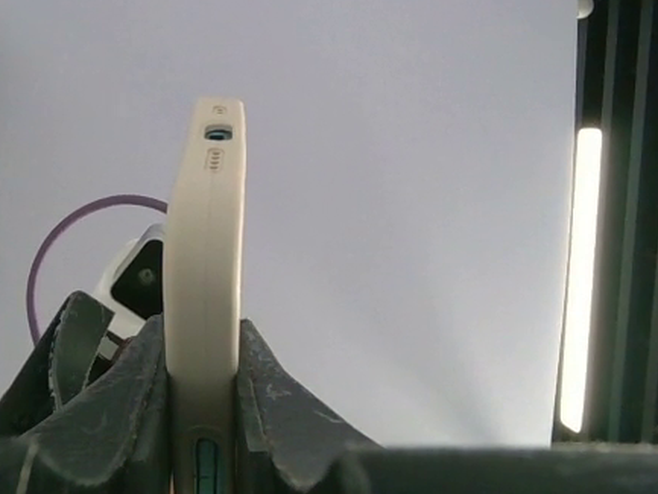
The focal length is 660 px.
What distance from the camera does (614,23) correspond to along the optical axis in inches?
100.73

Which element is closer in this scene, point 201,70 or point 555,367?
point 201,70

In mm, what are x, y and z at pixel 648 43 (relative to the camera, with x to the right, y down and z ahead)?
(1057, -688, 2412)

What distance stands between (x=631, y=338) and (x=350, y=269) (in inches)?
79.87

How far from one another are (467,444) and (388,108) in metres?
0.489

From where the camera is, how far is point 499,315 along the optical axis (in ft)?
3.117

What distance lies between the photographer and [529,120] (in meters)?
0.910

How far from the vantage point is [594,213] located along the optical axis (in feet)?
8.903

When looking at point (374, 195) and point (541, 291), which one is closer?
point (374, 195)

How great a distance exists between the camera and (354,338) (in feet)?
2.947

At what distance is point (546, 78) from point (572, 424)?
2.353m

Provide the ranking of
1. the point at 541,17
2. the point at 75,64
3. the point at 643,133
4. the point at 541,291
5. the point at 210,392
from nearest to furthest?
the point at 210,392, the point at 75,64, the point at 541,17, the point at 541,291, the point at 643,133

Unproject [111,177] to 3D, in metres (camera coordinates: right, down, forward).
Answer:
(-0.270, -0.087, 0.777)

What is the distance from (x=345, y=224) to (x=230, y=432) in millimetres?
762

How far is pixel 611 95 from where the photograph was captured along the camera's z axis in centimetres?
259.2

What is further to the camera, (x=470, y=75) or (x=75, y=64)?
(x=470, y=75)

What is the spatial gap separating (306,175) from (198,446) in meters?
0.745

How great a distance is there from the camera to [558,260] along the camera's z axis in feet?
3.147

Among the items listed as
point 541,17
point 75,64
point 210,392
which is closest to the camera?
point 210,392

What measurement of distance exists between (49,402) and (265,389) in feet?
0.638

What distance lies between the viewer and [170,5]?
2.503 feet

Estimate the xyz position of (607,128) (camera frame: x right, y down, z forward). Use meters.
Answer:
(1.007, -0.439, 2.621)

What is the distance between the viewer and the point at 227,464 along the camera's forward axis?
108 millimetres
